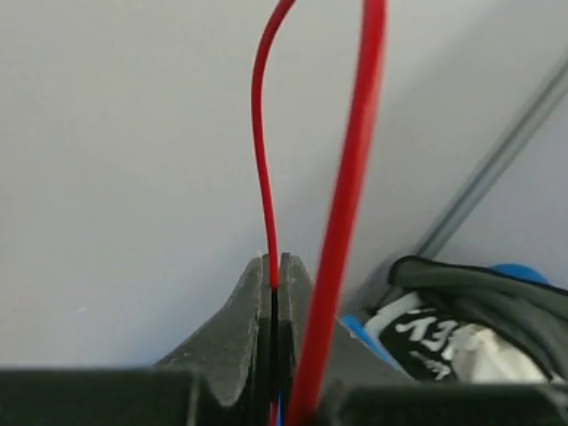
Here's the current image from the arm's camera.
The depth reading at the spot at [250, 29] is 30.6 cm.
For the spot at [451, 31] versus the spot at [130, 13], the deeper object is the spot at [451, 31].
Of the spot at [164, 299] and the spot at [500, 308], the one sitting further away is the spot at [500, 308].
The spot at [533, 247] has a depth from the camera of 78.3 cm.
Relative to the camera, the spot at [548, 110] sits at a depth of 73.4 cm.
